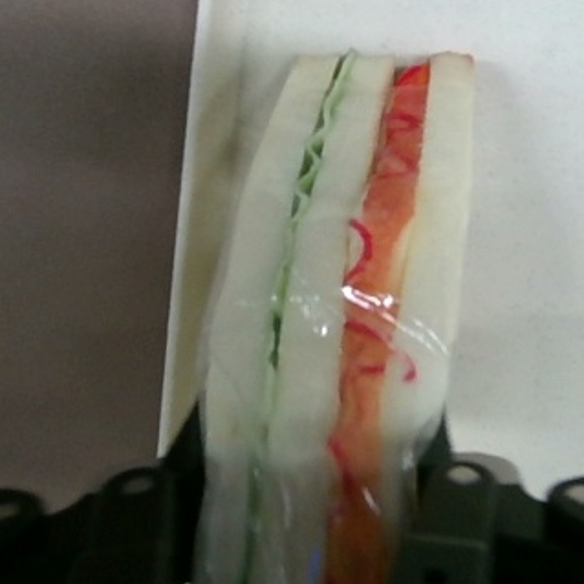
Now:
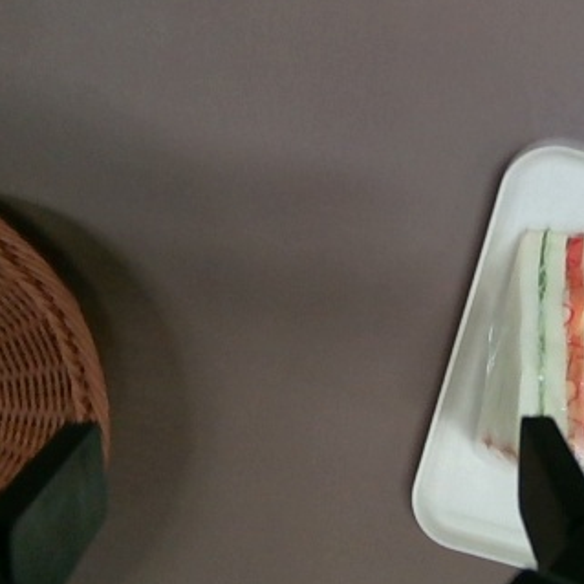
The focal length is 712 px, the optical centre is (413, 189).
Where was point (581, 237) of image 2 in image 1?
[425, 62]
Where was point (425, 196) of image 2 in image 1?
[57, 9]
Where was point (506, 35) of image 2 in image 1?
out of view
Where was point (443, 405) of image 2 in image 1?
hidden
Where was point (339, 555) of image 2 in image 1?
out of view
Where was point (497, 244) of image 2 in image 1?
[235, 100]
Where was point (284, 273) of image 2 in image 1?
out of view
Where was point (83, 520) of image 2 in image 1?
on the gripper
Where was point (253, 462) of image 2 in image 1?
out of view
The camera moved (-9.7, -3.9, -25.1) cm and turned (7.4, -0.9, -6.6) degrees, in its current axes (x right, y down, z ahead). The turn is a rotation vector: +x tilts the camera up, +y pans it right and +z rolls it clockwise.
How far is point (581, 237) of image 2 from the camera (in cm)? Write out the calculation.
Match in image 1: (425, 62)
Lens distortion: small
With the camera's turn undone = (425, 62) rotated by (-7.4, 0.9, 6.6) degrees = (445, 158)
Parallax in x = 445 − 581 = -136 px
Pixels from centre = 445 − 413 = 32 px
Depth = (focal length × move right − pixels from centre × move ahead) / parallax = (712 × (-9.7) − 32 × (-25.1)) / (-136) = (-6906.4 − (-803.2)) / (-136) = -6103.2 / (-136) = 44.9 cm
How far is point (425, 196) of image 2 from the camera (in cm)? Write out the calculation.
Match in image 1: (57, 9)
Lens distortion: small
With the camera's turn undone = (57, 9) rotated by (-7.4, 0.9, 6.6) degrees = (97, 68)
Parallax in x = 97 − 425 = -328 px
Pixels from centre = 97 − 413 = -316 px
Depth = (focal length × move right − pixels from centre × move ahead) / parallax = (712 × (-9.7) − (-316) × (-25.1)) / (-328) = (-6906.4 − 7931.6) / (-328) = -14838 / (-328) = 45.2 cm
